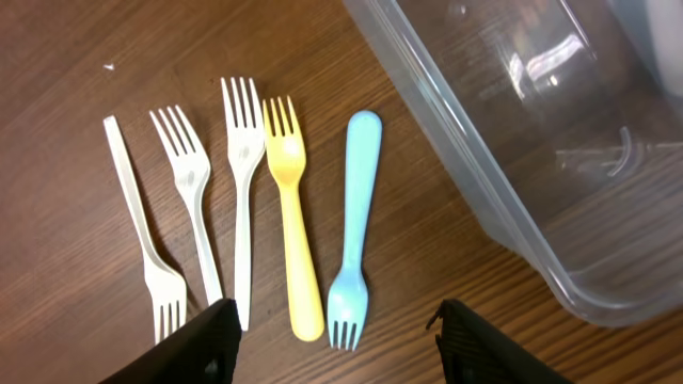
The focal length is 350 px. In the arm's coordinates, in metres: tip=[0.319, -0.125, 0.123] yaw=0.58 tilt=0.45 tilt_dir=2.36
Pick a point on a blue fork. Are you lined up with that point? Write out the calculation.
Blue fork: pixel (347, 299)
Going straight down, the gripper lands at: (359, 242)
Gap right in the image ~ -0.007 m
Gap up in the image ~ -0.035 m
Image right, in the arm's axes = (cos(yaw), sin(yaw)) = (cos(0.58), sin(0.58)) = (0.836, 0.548)
Image up, in the arm's axes = (-sin(yaw), cos(yaw)) = (-0.548, 0.836)
Move = gap right * image right + gap up * image up = -0.007 * (0.836, 0.548) + (-0.035) * (-0.548, 0.836) = (0.013, -0.033) m
Target = tip + move = (0.319, -0.125) + (0.013, -0.033) = (0.332, -0.158) m
Distance to move = sqrt(0.013**2 + (-0.033)**2) = 0.035 m
Lined up (within 0.02 m)? 0.035 >= 0.02, so no
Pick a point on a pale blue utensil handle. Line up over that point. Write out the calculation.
Pale blue utensil handle: pixel (364, 134)
Going straight down, the gripper lands at: (359, 242)
Gap right in the image ~ 0.002 m
Gap up in the image ~ 0.069 m
Image right, in the arm's axes = (cos(yaw), sin(yaw)) = (cos(0.58), sin(0.58)) = (0.836, 0.548)
Image up, in the arm's axes = (-sin(yaw), cos(yaw)) = (-0.548, 0.836)
Move = gap right * image right + gap up * image up = 0.002 * (0.836, 0.548) + 0.069 * (-0.548, 0.836) = (-0.036, 0.059) m
Target = tip + move = (0.319, -0.125) + (-0.036, 0.059) = (0.283, -0.066) m
Distance to move = sqrt((-0.036)**2 + 0.059**2) = 0.069 m
Lined up already (within 0.02 m)? 0.069 >= 0.02, so no
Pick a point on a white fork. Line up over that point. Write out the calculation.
White fork: pixel (188, 158)
Going straight down, the gripper lands at: (359, 242)
Gap right in the image ~ -0.117 m
Gap up in the image ~ 0.054 m
Image right, in the arm's axes = (cos(yaw), sin(yaw)) = (cos(0.58), sin(0.58)) = (0.836, 0.548)
Image up, in the arm's axes = (-sin(yaw), cos(yaw)) = (-0.548, 0.836)
Move = gap right * image right + gap up * image up = -0.117 * (0.836, 0.548) + 0.054 * (-0.548, 0.836) = (-0.127, -0.019) m
Target = tip + move = (0.319, -0.125) + (-0.127, -0.019) = (0.192, -0.144) m
Distance to move = sqrt((-0.127)**2 + (-0.019)**2) = 0.128 m
Lined up already (within 0.02 m)? 0.128 >= 0.02, so no
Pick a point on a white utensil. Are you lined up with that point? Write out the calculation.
White utensil: pixel (164, 282)
Going straight down, the gripper lands at: (359, 242)
Gap right in the image ~ -0.134 m
Gap up in the image ~ -0.031 m
Image right, in the arm's axes = (cos(yaw), sin(yaw)) = (cos(0.58), sin(0.58)) = (0.836, 0.548)
Image up, in the arm's axes = (-sin(yaw), cos(yaw)) = (-0.548, 0.836)
Move = gap right * image right + gap up * image up = -0.134 * (0.836, 0.548) + (-0.031) * (-0.548, 0.836) = (-0.095, -0.099) m
Target = tip + move = (0.319, -0.125) + (-0.095, -0.099) = (0.224, -0.224) m
Distance to move = sqrt((-0.095)**2 + (-0.099)**2) = 0.137 m
Lined up (within 0.02 m)? 0.137 >= 0.02, so no
